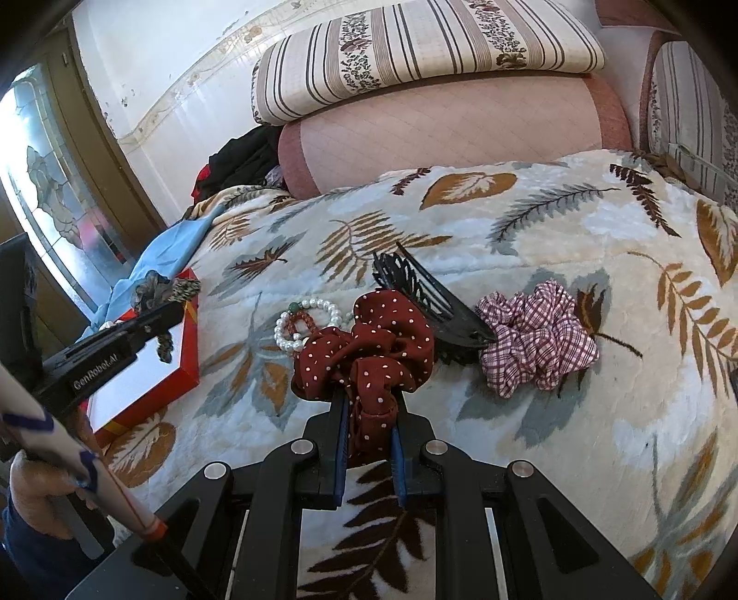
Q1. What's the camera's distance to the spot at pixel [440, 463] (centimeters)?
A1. About 6.7 centimeters

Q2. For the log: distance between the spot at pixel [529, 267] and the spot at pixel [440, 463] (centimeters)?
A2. About 21.3 centimeters

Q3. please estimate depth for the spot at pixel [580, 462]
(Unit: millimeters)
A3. About 106 millimeters

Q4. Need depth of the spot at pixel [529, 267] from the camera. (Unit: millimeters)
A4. About 217 millimeters

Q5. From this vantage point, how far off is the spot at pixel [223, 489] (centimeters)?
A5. About 5.5 centimeters

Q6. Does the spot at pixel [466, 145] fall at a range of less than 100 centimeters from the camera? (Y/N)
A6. Y

